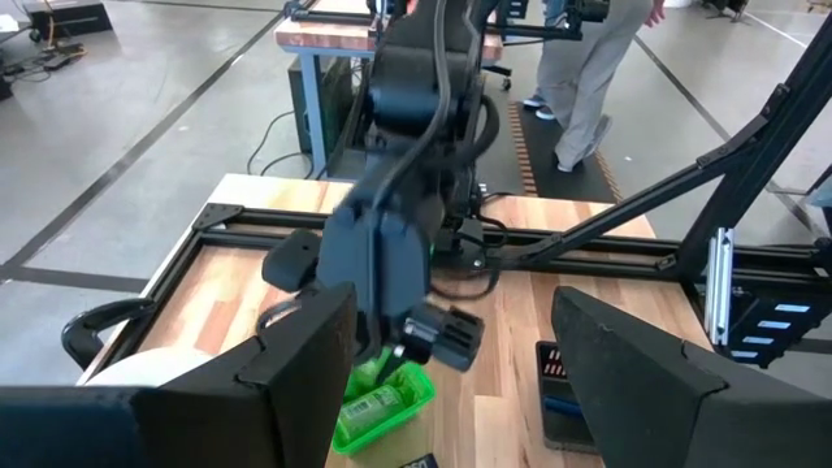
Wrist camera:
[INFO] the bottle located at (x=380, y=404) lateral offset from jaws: Left by 2 inches
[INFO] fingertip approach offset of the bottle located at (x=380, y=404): 10 inches
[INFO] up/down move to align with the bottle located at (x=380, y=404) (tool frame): Down by 10 inches
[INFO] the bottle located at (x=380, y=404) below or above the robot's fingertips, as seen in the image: Below
